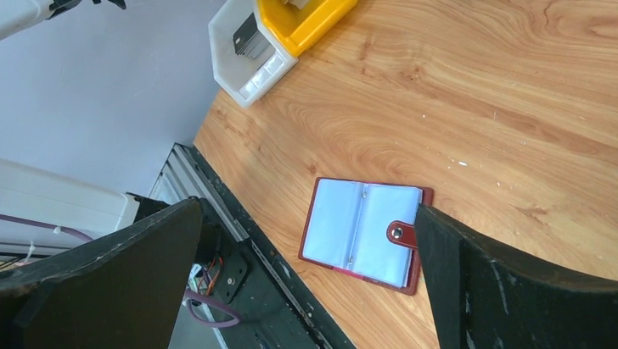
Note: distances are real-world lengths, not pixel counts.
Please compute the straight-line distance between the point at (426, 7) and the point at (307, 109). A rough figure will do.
Roughly 20 centimetres in a straight line.
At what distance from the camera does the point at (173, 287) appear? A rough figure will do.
Roughly 12 centimetres from the viewpoint.
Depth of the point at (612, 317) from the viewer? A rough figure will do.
Roughly 5 centimetres from the viewpoint.
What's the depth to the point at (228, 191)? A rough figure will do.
Close to 61 centimetres.
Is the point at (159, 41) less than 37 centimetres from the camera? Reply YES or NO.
NO
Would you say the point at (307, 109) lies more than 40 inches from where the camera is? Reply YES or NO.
NO
